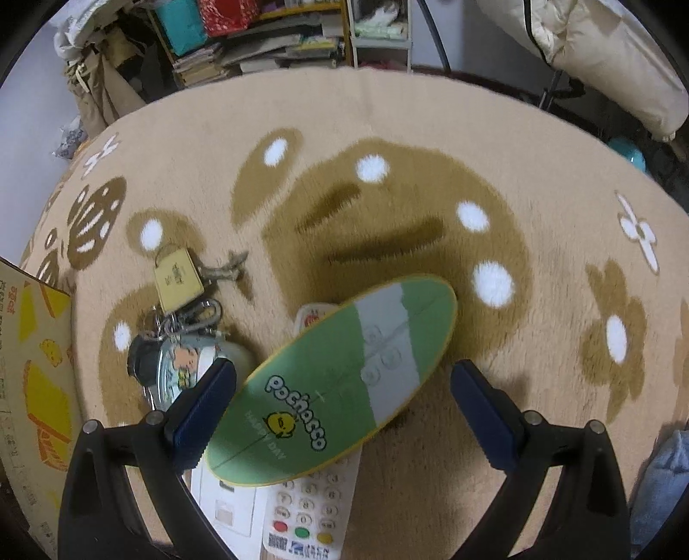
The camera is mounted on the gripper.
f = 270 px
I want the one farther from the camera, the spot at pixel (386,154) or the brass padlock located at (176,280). spot at pixel (386,154)
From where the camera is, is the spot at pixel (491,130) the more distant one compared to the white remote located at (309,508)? Yes.
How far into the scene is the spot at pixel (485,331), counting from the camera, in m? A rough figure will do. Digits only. 0.13
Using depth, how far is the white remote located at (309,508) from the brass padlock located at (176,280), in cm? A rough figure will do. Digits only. 15
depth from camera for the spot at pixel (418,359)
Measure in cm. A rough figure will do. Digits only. 11
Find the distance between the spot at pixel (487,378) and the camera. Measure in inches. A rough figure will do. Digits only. 5
